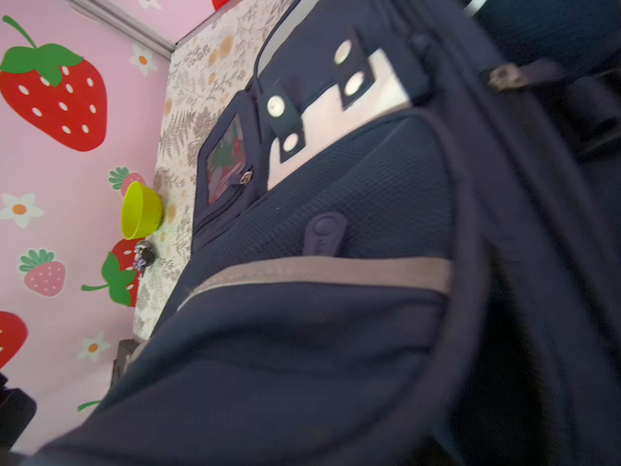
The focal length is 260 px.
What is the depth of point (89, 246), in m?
0.583
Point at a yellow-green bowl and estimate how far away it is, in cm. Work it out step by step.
Pixel: (149, 209)
Opposite edges: (139, 237), (145, 186)
Apparent size = √((145 − 139)² + (237 − 186)²) = 51 px
Actual size ≈ 9.6 cm
Depth = focal length × actual size ÷ apparent size = 260 × 9.6 ÷ 51 = 48.9 cm
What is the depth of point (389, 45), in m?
0.149
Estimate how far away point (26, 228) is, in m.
0.508
